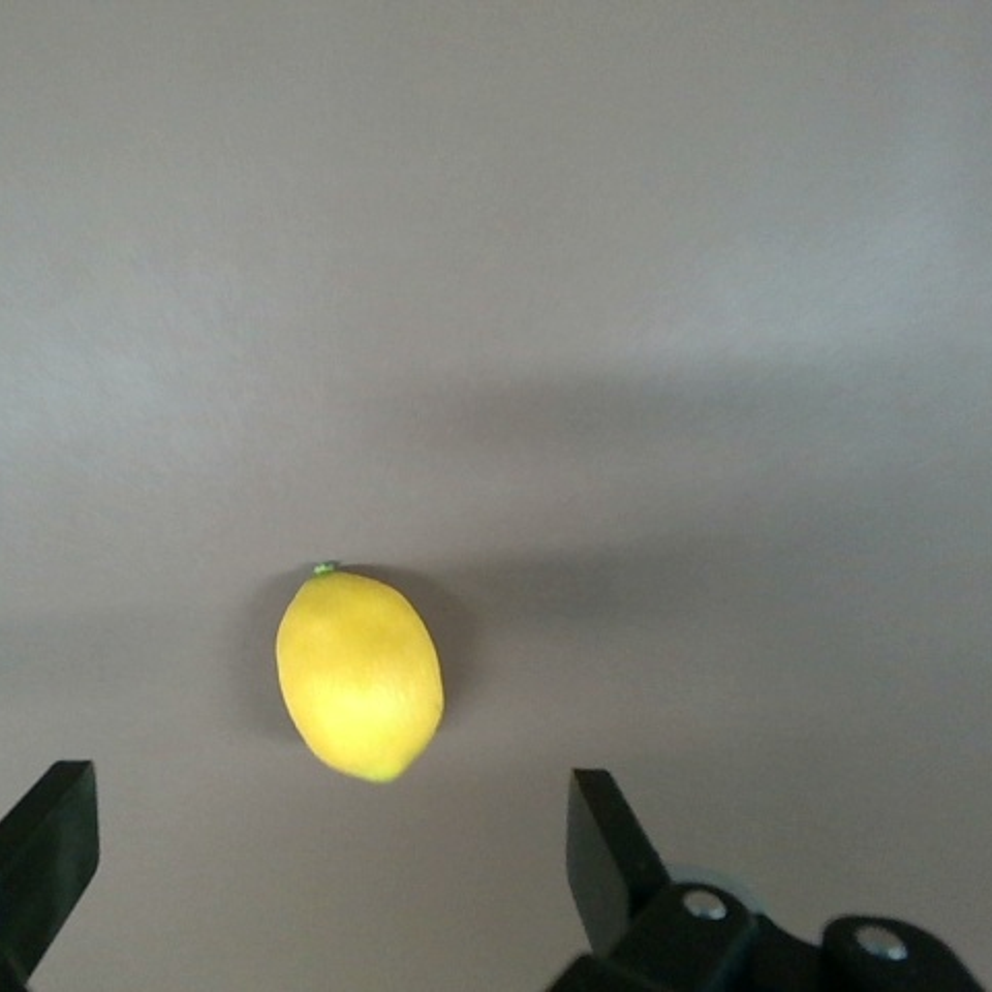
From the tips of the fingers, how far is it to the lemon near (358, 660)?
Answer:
approx. 12.2 centimeters
